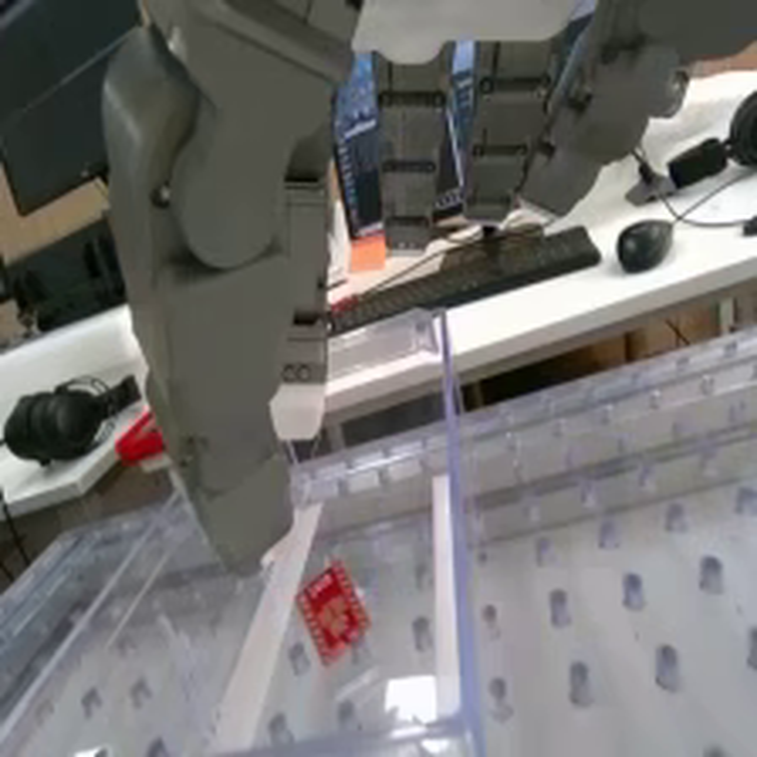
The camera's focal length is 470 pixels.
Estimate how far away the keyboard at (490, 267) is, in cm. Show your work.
True size ≈ 45.3 cm
Edges: (340, 308), (591, 240)
Size in the image = √((591 − 340)² + (308 − 240)²) = 260 px
Depth = focal length × true size / size in the image = 470 × 45.3 / 260 = 81.9 cm
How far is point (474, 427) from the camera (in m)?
0.275
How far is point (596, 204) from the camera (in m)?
0.971
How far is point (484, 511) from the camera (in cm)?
23.0
